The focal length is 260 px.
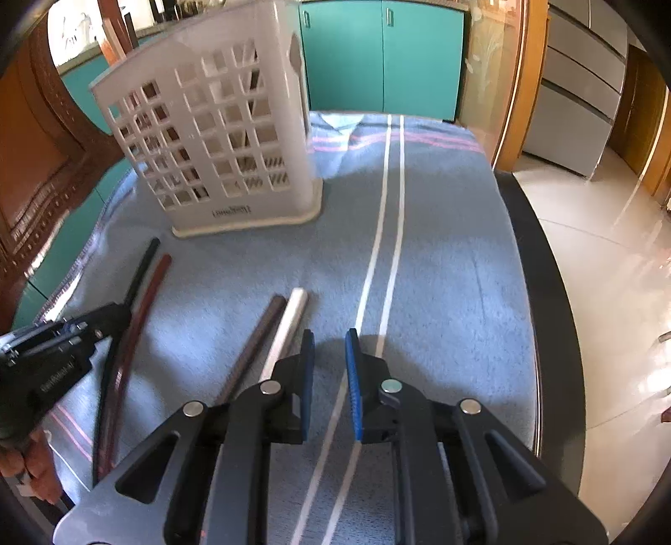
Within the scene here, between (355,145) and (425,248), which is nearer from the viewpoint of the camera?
(425,248)

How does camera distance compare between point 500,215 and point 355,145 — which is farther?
point 355,145

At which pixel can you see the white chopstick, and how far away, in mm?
(289, 323), 135 mm

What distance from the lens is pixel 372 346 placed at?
0.126 meters

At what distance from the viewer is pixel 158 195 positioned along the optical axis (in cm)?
16.3

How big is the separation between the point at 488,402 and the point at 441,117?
5.226 feet

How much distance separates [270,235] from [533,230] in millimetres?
996

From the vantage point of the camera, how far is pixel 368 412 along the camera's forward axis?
0.071 metres

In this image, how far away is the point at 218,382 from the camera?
12.1 centimetres

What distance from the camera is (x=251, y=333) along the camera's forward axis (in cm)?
13.7

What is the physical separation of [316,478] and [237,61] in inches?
8.12

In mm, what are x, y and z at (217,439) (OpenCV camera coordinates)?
(-36, 52, 62)

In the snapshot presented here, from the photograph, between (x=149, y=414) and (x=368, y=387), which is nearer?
(x=368, y=387)

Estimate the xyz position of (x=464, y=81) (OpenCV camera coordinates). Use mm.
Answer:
(715, -1028, 961)

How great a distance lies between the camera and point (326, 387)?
0.380 feet

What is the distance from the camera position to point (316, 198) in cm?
19.1

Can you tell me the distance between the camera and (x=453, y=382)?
0.344ft

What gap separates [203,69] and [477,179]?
0.688ft
